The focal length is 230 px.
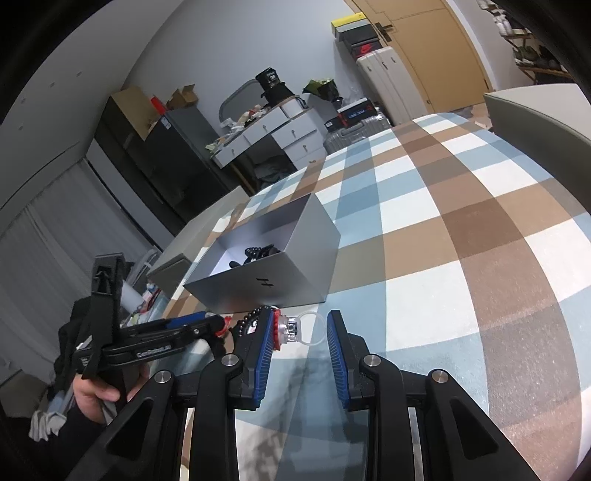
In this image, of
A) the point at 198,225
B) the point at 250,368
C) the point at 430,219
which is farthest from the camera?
the point at 198,225

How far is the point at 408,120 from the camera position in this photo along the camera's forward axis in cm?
125.5

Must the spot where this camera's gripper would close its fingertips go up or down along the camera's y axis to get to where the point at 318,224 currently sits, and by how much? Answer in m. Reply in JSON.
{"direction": "up", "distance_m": 0.068}

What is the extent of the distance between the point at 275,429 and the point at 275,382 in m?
0.041

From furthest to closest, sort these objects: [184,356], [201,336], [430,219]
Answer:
[184,356] > [201,336] > [430,219]

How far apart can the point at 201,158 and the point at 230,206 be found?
4.945 ft

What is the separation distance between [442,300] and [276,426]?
147 millimetres

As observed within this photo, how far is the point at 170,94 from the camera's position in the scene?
1776mm

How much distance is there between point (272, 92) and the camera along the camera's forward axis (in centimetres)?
141.0

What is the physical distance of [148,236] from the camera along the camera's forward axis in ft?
9.144

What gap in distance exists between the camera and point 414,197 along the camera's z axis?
23.2 cm

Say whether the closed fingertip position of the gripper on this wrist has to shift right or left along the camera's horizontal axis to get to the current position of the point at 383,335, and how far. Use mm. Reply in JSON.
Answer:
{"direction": "right", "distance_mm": 55}

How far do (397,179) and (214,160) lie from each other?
6.687 feet

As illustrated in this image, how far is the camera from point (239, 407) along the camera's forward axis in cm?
6.3

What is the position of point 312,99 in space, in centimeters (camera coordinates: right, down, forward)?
(9.0, -138.9, 166.0)

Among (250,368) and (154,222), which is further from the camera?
(154,222)

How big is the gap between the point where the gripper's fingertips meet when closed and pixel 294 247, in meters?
0.069

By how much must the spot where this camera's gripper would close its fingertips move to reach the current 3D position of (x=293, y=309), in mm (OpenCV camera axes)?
(-9, 14, 87)

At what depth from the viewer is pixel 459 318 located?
0.381ft

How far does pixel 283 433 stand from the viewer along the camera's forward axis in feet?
0.407

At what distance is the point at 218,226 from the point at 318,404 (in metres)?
0.610

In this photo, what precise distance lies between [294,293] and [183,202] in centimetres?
255.4

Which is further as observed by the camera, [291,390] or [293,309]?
[293,309]

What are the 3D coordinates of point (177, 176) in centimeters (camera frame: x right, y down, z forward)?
(-130.6, -84.6, 202.0)

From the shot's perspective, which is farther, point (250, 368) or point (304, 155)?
point (304, 155)

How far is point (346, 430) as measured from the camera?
4.20 inches

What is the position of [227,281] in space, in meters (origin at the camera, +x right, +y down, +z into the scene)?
(-0.076, 0.025, 0.224)
